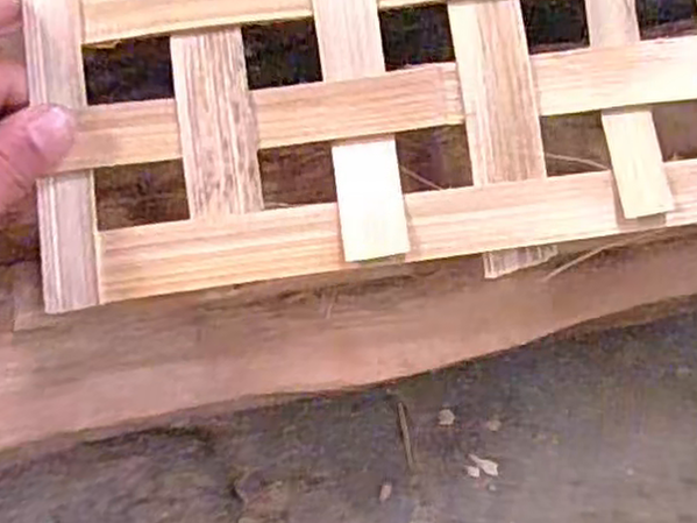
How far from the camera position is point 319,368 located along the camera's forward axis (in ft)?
1.18

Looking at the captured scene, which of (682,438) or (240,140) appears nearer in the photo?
(240,140)

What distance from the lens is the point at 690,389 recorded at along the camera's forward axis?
0.39m

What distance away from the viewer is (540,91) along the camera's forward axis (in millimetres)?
322

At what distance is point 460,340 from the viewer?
356 millimetres

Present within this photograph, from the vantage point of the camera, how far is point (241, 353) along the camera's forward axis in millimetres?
351

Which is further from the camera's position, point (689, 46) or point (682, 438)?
point (682, 438)

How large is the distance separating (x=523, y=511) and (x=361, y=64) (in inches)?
8.64

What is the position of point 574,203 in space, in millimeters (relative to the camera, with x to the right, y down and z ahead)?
(87, -22, 316)

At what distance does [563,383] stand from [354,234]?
0.14 metres

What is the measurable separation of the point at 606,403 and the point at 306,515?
0.15 m

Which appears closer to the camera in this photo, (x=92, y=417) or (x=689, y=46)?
(x=689, y=46)

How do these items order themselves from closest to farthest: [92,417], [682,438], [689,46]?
1. [689,46]
2. [92,417]
3. [682,438]

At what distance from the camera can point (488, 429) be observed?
0.39 m

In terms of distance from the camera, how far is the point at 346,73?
1.064ft

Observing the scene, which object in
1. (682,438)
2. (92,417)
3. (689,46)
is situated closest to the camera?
(689,46)

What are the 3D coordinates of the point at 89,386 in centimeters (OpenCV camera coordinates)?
(-10.0, 4.8, 35.2)

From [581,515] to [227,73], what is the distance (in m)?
0.26

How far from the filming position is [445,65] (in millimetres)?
320

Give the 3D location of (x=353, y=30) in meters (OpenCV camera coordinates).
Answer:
(0.002, -0.089, 0.324)

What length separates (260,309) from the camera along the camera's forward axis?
34.9cm

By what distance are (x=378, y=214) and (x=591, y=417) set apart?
15.7 centimetres

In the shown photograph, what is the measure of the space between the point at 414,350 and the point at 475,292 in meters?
0.04
